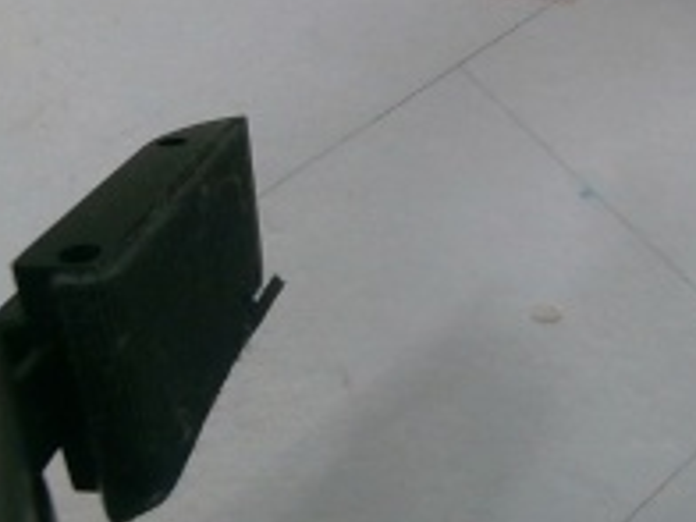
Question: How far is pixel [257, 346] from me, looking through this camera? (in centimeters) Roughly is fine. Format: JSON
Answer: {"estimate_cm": 15}

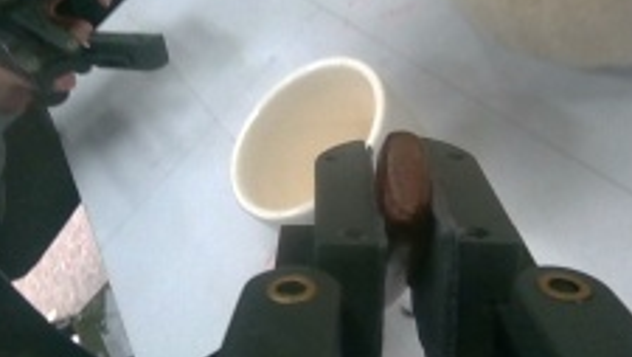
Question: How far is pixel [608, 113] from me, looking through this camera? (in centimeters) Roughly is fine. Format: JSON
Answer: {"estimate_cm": 22}

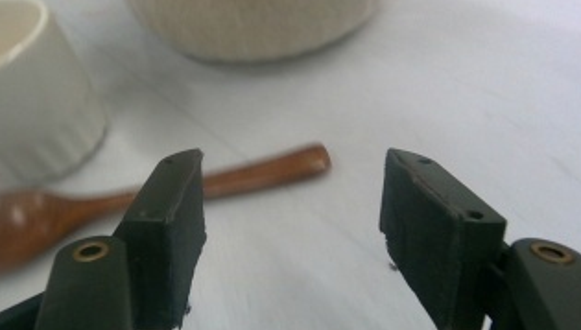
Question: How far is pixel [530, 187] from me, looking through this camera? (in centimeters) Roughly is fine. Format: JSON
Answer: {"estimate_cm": 17}

